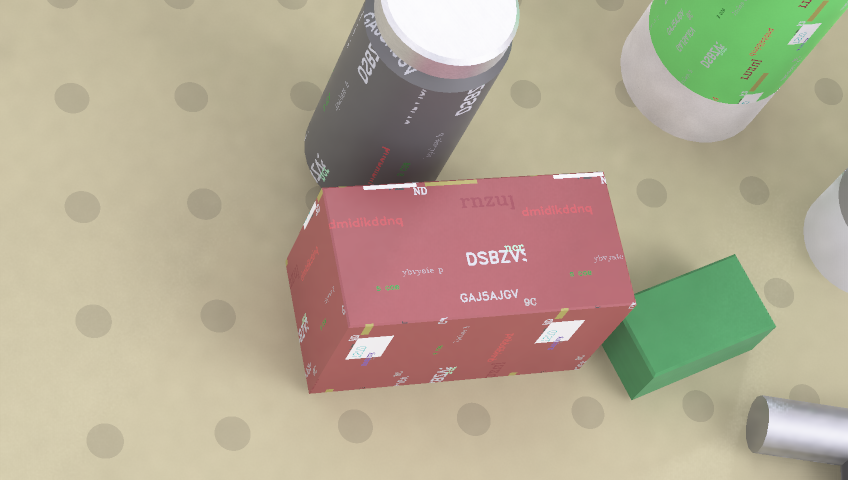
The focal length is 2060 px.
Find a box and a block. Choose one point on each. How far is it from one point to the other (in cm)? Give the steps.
Box: at (456, 280), depth ≈ 87.1 cm
Block: at (687, 327), depth ≈ 94.6 cm
Difference in the image plane ≈ 10.9 cm
Depth difference = 94.6 − 87.1 = 7.5 cm
Straight-line distance = √(difference in the image plane² + depth difference²) = √(10.9² + 7.5²) = 13.2 cm
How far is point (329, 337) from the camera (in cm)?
87.8
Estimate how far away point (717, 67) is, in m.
0.970
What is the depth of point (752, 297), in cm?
96.2
